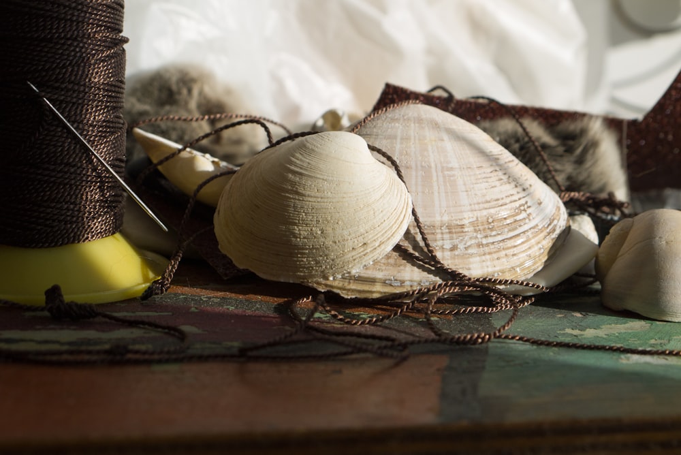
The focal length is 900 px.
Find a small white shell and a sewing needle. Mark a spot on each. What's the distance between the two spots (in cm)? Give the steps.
Small white shell: pixel (311, 209), depth ≈ 17.9 cm
Sewing needle: pixel (101, 159), depth ≈ 18.9 cm
Difference across the image ≈ 4.6 cm
Depth difference = 18.9 - 17.9 = 1.0 cm
Straight-line distance = √(difference across the image² + depth difference²) = √(4.6² + 1.0²) = 4.7 cm
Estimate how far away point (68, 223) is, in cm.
18.8
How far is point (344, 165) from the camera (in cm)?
18.2
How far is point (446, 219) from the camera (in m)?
0.193
